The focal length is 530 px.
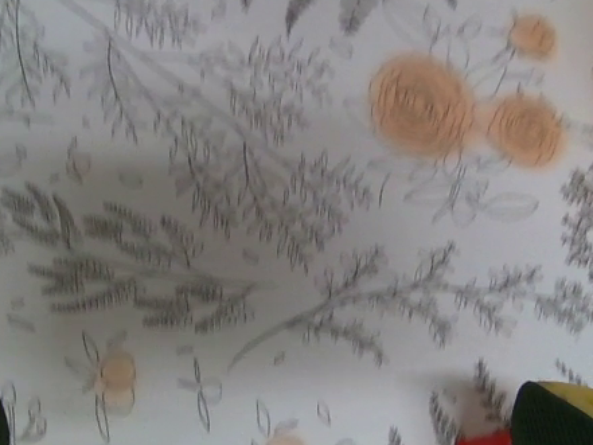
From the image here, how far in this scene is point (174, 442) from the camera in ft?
0.52

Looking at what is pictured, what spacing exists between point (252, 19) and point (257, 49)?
12mm

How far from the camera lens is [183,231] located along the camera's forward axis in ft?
0.56

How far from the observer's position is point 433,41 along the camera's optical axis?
0.664ft

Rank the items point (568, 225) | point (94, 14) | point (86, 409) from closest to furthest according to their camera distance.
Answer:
point (86, 409), point (94, 14), point (568, 225)

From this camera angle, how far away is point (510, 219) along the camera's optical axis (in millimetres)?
195

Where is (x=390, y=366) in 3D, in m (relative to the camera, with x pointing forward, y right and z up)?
(0.175, 0.030, -0.047)

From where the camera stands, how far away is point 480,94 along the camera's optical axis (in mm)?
202

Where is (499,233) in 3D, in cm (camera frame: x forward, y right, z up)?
(19.3, 7.2, -0.4)

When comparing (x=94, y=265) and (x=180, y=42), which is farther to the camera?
(x=180, y=42)

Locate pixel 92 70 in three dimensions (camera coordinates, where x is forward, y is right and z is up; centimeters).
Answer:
(17.3, -7.0, 5.2)

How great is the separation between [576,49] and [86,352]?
0.21m

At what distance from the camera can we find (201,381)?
0.532 ft

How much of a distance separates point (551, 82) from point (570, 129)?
2.0 cm

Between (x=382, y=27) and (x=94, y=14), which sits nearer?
(x=94, y=14)

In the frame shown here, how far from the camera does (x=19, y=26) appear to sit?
0.561 feet

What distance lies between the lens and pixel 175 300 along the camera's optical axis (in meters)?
0.17

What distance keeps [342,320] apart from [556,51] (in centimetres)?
13.7

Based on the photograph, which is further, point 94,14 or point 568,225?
point 568,225

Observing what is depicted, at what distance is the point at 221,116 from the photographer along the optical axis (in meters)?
0.18

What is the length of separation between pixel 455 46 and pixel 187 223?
122 mm

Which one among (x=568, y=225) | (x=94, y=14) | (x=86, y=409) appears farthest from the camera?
(x=568, y=225)

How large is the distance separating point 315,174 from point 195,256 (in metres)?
0.05
